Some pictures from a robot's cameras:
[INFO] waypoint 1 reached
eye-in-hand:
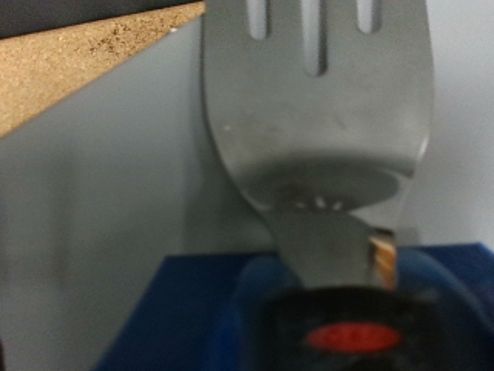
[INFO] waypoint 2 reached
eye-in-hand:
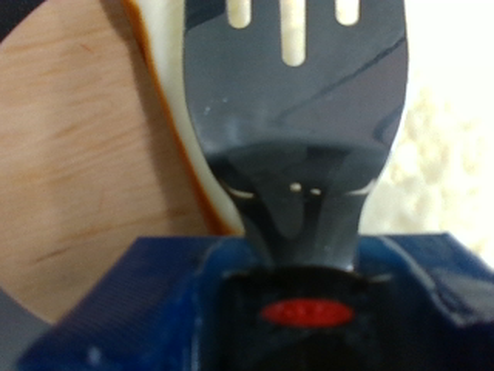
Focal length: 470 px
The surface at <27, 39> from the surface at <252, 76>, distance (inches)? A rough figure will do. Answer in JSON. {"result_in": 3}
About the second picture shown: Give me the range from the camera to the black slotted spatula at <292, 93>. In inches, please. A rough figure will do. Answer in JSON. {"result_in": 4}
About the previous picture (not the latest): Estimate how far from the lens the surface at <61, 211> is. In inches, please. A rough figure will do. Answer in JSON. {"result_in": 3}
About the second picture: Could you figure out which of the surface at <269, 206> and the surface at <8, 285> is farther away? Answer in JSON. {"result": "surface at <8, 285>"}
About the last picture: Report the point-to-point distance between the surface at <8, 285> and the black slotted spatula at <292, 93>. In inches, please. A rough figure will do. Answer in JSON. {"result_in": 3}
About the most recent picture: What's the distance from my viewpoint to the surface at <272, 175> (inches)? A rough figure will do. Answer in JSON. {"result_in": 4}
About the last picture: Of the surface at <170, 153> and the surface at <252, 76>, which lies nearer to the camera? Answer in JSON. {"result": "surface at <252, 76>"}
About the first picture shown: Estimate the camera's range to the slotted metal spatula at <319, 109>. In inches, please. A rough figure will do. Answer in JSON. {"result_in": 3}
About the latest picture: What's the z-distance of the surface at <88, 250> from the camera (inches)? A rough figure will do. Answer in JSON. {"result_in": 5}
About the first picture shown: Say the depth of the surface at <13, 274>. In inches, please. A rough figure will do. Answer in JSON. {"result_in": 3}
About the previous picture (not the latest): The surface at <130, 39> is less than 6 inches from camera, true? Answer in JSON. {"result": false}
